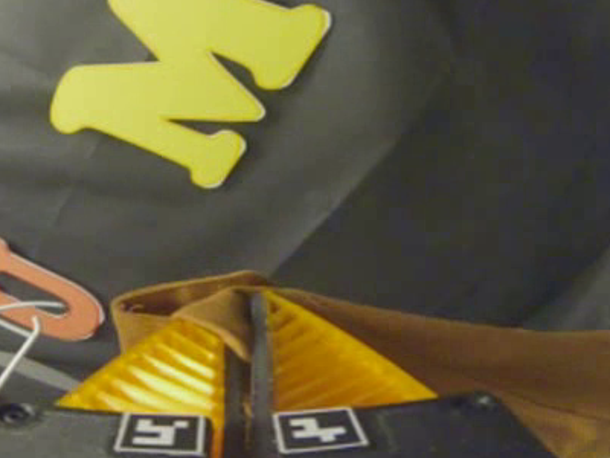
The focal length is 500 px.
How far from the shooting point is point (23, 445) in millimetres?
68

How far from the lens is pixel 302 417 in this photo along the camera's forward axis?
0.279 ft

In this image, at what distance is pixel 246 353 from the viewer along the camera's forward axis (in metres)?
0.116

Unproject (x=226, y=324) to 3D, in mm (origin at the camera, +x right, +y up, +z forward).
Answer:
(-19, -28, 125)

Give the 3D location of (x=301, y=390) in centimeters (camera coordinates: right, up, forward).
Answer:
(0.0, -3.9, 10.4)

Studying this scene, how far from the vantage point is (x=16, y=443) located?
0.221ft

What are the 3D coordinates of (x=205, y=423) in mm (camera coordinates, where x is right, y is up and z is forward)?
(-16, -40, 82)

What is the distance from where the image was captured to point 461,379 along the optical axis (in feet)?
0.554

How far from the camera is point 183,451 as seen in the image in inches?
2.91

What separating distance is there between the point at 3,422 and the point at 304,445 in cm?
5.3

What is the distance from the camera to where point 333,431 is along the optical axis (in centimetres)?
8.1

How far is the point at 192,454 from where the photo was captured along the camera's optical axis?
74 millimetres

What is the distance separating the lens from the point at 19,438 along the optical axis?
69 mm
